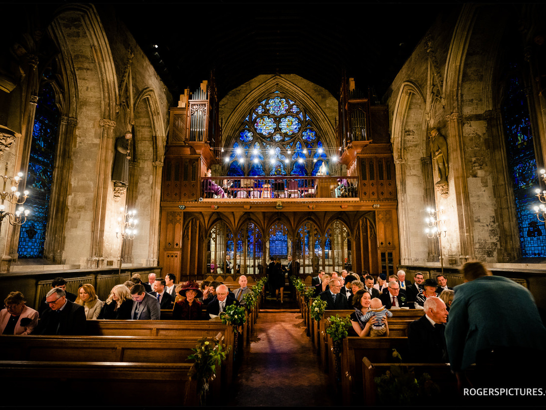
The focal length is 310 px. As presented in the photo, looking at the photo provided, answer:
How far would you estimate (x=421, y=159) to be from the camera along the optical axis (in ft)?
37.0

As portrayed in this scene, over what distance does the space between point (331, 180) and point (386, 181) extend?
2.23 metres

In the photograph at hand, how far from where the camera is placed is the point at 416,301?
20.0 ft

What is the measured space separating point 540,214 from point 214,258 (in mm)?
10436

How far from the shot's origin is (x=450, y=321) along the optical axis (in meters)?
2.05

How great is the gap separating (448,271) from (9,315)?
8.79 meters

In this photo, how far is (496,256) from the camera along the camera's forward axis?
7478 mm

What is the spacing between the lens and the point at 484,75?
795cm

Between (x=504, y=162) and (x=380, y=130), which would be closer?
(x=504, y=162)

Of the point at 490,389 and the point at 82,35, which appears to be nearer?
the point at 490,389

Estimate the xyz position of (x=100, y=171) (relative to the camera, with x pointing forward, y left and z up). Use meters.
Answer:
(8.22, 4.61, 0.90)

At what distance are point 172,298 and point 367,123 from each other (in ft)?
30.2

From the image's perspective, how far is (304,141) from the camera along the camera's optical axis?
16.9 m

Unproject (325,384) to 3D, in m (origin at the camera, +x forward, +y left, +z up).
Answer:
(3.85, -0.66, -2.24)

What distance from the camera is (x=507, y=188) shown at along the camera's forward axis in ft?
25.0

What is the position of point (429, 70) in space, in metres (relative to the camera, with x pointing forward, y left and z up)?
(8.93, -4.56, 3.90)

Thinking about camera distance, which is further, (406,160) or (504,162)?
(406,160)

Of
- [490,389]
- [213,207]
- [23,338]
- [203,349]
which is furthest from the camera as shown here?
[213,207]

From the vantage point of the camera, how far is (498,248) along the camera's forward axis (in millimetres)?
7524

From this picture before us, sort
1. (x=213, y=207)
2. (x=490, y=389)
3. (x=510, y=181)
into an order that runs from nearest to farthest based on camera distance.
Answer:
(x=490, y=389) → (x=510, y=181) → (x=213, y=207)

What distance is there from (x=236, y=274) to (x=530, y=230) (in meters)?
9.38

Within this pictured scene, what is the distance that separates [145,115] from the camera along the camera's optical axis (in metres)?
11.4

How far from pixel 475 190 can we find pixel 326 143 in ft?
30.7
